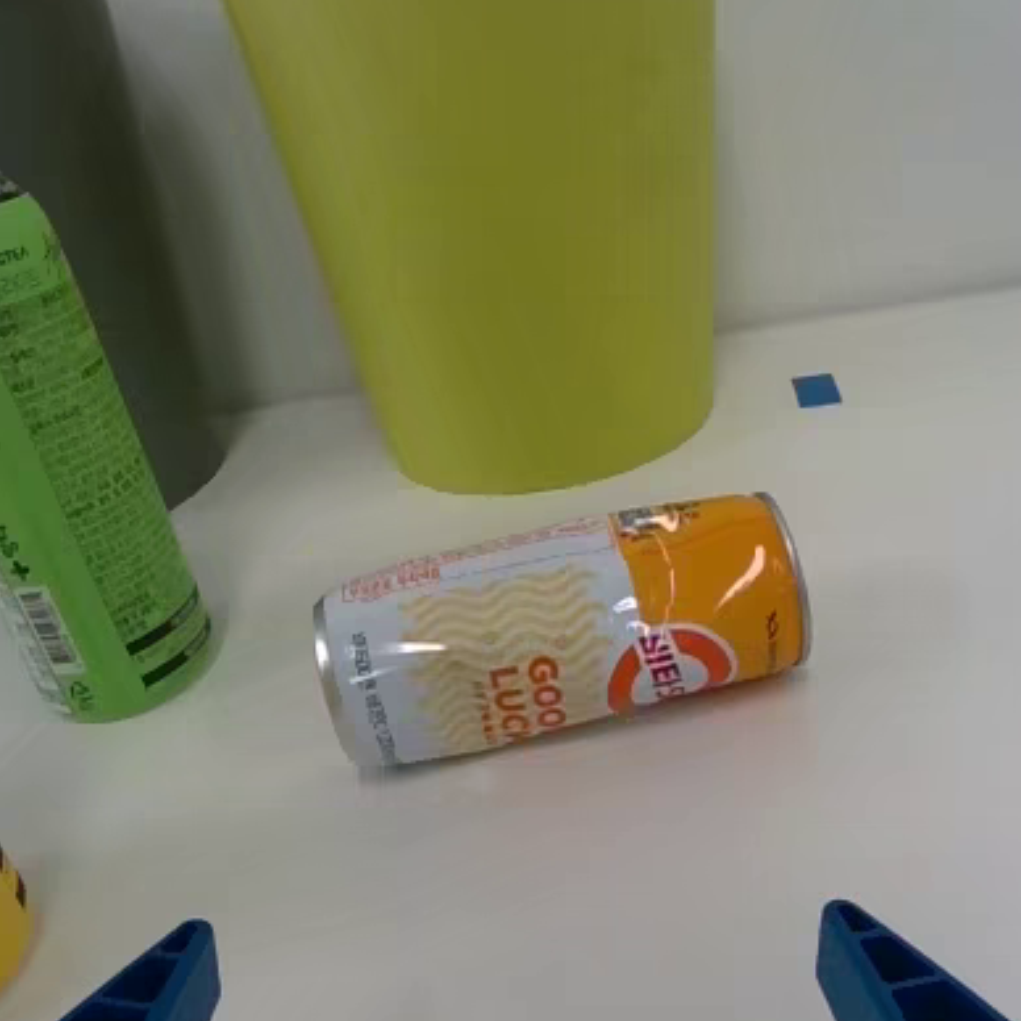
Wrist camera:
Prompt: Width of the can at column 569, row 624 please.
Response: 5.6 cm

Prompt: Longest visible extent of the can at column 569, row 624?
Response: 13.1 cm

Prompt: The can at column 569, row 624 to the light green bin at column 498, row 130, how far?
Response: 19.1 cm

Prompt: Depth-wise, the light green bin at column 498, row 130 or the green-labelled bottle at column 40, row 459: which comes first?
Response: the green-labelled bottle

